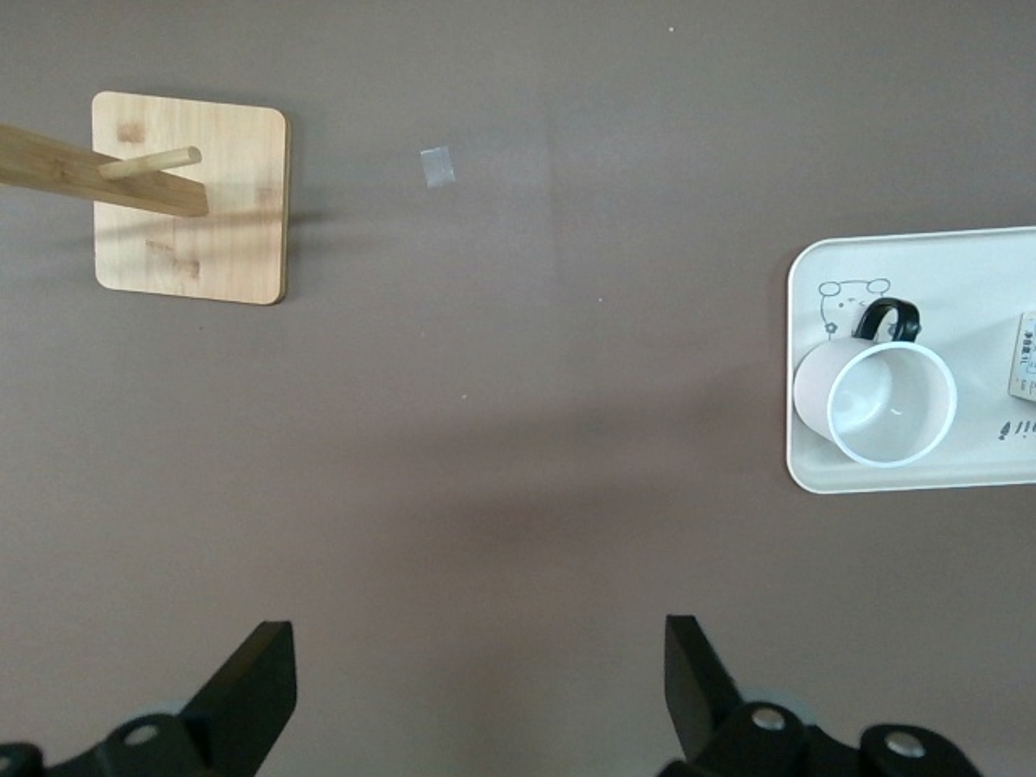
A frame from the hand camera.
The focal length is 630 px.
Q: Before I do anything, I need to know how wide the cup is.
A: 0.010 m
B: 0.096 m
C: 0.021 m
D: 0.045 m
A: B
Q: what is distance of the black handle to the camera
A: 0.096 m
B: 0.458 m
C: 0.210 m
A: B
